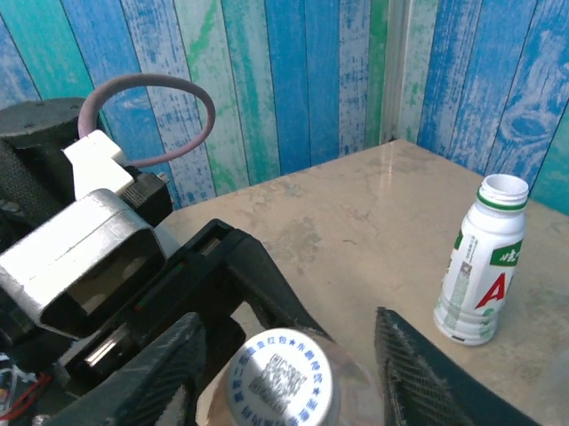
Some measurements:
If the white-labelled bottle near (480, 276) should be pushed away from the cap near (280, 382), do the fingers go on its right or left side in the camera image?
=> left
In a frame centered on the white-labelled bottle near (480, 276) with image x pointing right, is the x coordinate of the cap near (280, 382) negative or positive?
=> negative
